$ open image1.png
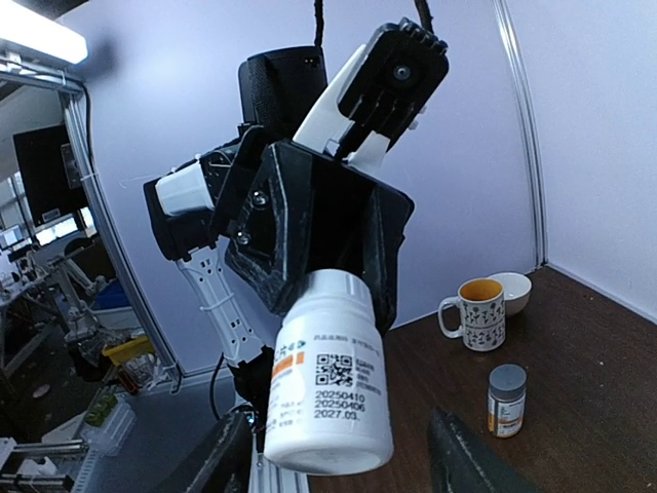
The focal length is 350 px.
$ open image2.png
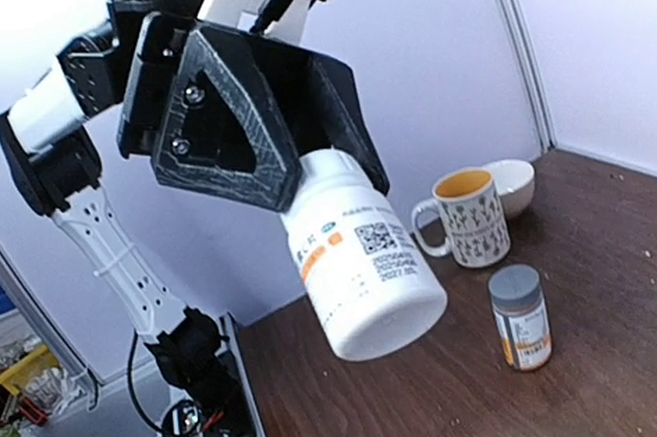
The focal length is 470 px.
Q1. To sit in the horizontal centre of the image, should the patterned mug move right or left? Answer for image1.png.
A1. left

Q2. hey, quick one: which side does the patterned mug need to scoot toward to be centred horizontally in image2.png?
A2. left

